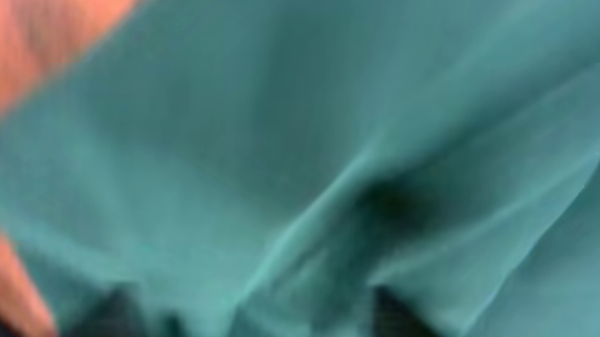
Depth-wise, along the approach, the green garment at pixel (396, 103) lies in front of the fingers by 2.5 cm.
Depth aside, aligning with the green garment at pixel (396, 103) needs a move of 3.0 cm right and 3.5 cm up.
